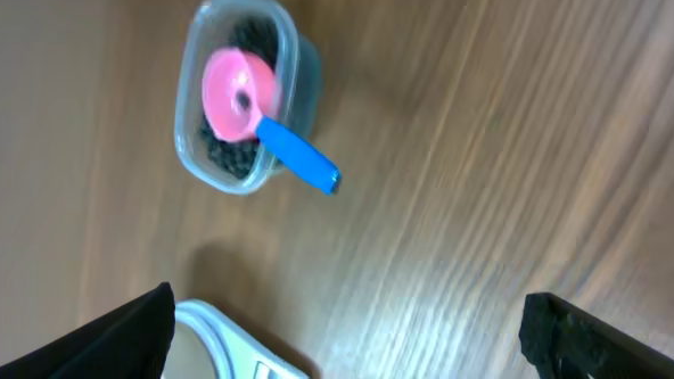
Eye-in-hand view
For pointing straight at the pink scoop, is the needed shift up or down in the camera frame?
up
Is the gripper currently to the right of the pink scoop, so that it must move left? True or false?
true
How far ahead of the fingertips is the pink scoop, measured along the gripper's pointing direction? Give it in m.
approximately 0.241 meters
